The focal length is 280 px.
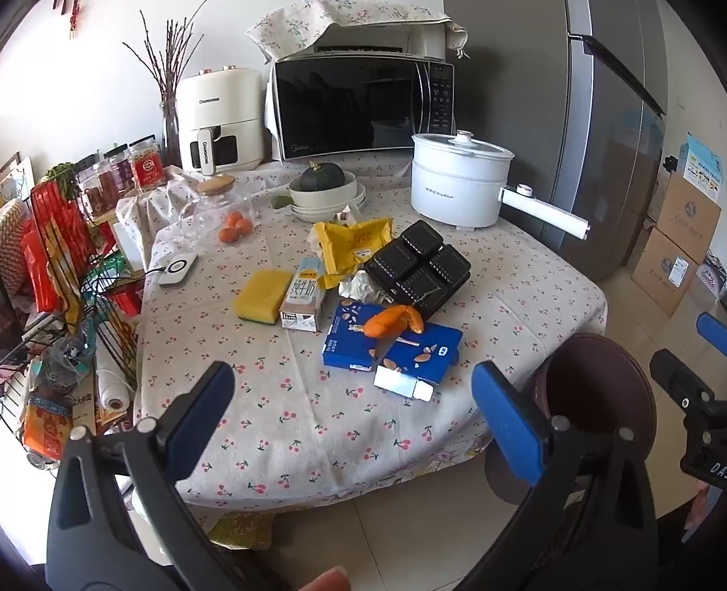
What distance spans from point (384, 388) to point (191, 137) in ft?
2.326

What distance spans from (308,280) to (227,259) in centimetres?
21.3

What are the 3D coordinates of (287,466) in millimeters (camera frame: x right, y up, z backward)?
(-70, -164, -228)

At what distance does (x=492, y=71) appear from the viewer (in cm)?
57.2

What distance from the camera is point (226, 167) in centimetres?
60.1

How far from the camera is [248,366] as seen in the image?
31.4cm

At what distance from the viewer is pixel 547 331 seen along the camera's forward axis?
33.7 centimetres

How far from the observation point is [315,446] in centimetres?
24.2

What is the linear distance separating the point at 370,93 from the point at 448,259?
45.8cm

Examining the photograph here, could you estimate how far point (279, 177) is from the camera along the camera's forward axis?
2.068ft

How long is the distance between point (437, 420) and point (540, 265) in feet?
1.260

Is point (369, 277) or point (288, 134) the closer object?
point (369, 277)

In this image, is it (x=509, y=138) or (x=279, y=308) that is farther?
(x=509, y=138)

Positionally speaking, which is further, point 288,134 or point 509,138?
point 509,138

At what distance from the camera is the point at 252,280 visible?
38.8cm

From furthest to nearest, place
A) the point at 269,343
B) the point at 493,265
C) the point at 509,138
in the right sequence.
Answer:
the point at 509,138 > the point at 493,265 > the point at 269,343

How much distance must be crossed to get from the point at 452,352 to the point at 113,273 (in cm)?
88.5

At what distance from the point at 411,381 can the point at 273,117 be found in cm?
59.6

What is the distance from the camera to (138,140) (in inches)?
22.61

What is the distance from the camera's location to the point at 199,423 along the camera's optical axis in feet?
0.248

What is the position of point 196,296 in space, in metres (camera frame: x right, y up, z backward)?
(-0.273, -0.003, -0.406)

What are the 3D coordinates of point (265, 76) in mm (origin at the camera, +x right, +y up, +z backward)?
(-253, 576, -544)

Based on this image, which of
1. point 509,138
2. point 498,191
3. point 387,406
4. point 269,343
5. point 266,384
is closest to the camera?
point 387,406
